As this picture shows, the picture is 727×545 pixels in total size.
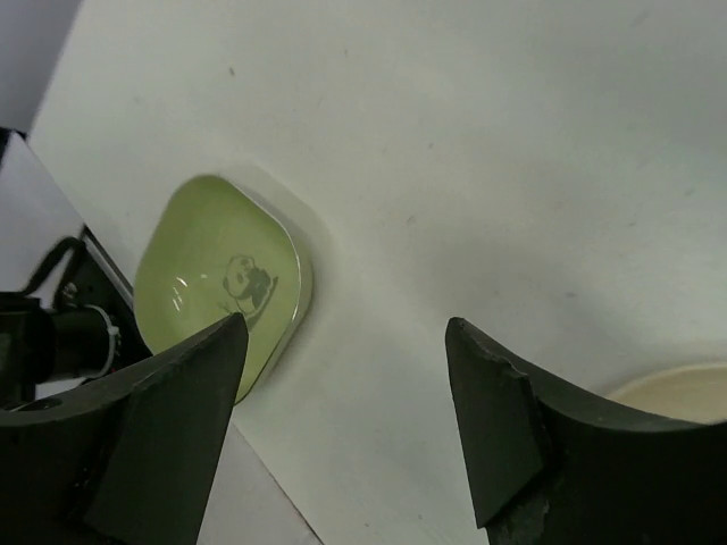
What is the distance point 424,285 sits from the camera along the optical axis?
262mm

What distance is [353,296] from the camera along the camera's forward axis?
0.285 metres

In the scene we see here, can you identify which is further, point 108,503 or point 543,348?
point 543,348

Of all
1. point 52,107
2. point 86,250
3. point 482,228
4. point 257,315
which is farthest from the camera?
point 52,107

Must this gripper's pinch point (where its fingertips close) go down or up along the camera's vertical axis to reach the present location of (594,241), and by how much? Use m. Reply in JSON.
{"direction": "up", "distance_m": 0.035}

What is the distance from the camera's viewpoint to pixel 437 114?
26.2 cm

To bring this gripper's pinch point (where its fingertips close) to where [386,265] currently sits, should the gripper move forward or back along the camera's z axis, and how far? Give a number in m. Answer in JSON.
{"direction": "forward", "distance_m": 0.125}

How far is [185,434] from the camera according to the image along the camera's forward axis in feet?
0.332

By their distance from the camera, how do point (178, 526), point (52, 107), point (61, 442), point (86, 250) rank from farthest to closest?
point (52, 107)
point (86, 250)
point (178, 526)
point (61, 442)

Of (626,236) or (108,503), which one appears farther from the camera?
(626,236)

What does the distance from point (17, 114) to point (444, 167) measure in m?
0.546

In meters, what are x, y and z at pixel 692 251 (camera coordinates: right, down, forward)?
(0.149, -0.013, 0.199)

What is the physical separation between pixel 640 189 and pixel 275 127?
23.6 centimetres

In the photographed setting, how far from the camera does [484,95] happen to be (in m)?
0.248

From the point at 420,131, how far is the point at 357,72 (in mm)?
65

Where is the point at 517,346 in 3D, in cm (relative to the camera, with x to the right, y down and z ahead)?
(8.1, 3.6, 23.5)

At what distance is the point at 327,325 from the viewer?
295mm

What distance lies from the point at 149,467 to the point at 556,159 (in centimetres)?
22.4

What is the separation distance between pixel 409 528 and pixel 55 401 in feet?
0.780

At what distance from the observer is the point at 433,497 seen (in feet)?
0.838

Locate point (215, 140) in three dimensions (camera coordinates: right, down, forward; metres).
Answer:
(-0.118, -0.111, 0.353)

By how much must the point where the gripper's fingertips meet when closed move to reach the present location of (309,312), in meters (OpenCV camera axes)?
(-0.030, 0.006, 0.153)

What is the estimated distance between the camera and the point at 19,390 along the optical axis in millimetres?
315

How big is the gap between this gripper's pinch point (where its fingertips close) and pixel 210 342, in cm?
4.6

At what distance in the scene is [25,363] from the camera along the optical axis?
12.56 inches

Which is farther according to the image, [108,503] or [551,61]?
[551,61]

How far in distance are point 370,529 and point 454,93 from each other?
0.268m
